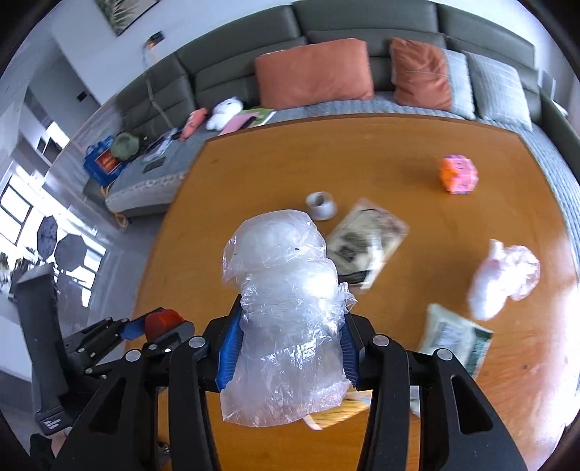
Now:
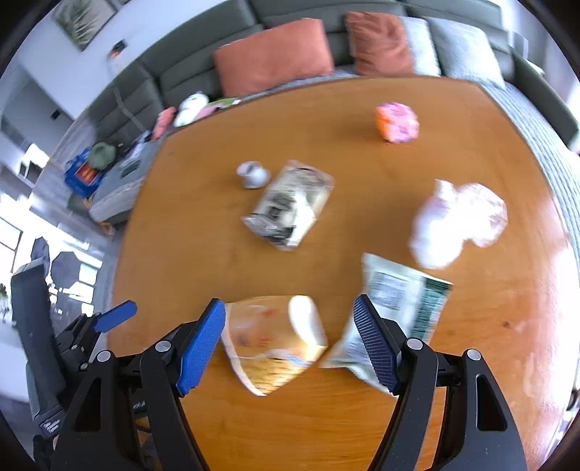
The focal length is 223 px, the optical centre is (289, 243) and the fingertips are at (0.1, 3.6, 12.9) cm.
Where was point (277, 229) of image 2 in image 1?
[353, 271]
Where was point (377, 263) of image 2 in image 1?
[441, 314]
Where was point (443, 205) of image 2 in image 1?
[497, 267]
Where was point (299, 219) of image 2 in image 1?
[374, 263]
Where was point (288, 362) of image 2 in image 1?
[355, 401]
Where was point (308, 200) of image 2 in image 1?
[383, 245]
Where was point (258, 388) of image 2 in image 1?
[318, 423]
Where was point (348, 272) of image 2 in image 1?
[413, 320]
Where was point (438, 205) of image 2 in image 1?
[493, 266]
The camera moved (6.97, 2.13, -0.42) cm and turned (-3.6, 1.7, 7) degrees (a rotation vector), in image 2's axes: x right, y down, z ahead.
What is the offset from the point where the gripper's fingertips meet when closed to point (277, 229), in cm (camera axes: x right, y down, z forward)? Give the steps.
Same point in image 1: (353, 271)
Lens distortion: small
Corrected for the turn = (353, 271) rotated by (3.6, -1.7, -7) degrees = (348, 249)
Disparity in x = 348 - 277 = 71 px
Pixels from centre = 348 - 289 = 59 px
Depth = (focal length · move right - pixels from centre · move ahead) / disparity = (223 · 6.97 - 59 · (-0.42)) / 71 = (1554.31 - (-24.78)) / 71 = 1579.09 / 71 = 22.2 cm
Right of the camera = (x - centre x) · depth / focal length = (277 - 289) · 22.2 / 223 = -1.2 cm
Down from the camera = (y - centre y) · depth / focal length = (229 - 243) · 22.2 / 223 = -1.4 cm
From the fingertips = (right, down, depth) - fingertips = (-1.2, -1.4, 22.2) - (0.1, 3.6, 12.9) = (-1.3, -5.0, 9.3) cm
Would closing now pinch that exact spot? no
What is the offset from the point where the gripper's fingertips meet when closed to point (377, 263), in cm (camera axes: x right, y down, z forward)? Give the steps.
Same point in image 1: (441, 314)
Lens distortion: too large to triangulate
Estimated depth ≈ 18.5 cm
Right of the camera ≈ 7.7 cm
Down from the camera ≈ 1.7 cm
From the fingertips = (right, down, depth) - fingertips = (7.7, 1.7, 18.5) - (0.1, 3.6, 12.9) = (7.6, -1.9, 5.6) cm
Would closing now pinch that exact spot? no
